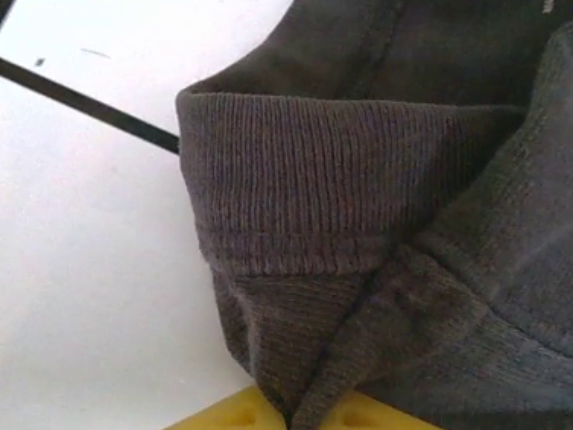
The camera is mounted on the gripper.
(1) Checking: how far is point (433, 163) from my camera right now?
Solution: Approx. 9.8 centimeters
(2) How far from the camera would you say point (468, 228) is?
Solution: Approx. 9.3 centimeters
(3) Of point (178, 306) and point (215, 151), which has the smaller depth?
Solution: Point (215, 151)
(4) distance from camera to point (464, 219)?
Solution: Approx. 9.4 centimeters
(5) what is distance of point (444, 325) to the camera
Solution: Approx. 9.3 centimeters
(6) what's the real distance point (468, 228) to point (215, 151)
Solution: Approx. 4.1 centimeters
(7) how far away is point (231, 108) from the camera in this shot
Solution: Approx. 9.4 centimeters
